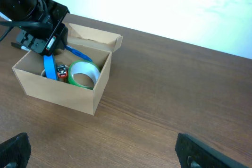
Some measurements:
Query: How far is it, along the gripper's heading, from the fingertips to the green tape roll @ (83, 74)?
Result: 348 millimetres
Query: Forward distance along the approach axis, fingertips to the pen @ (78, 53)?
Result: 326 millimetres
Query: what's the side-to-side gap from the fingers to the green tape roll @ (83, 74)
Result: left 64 millimetres
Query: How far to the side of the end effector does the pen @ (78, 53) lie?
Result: left 70 millimetres
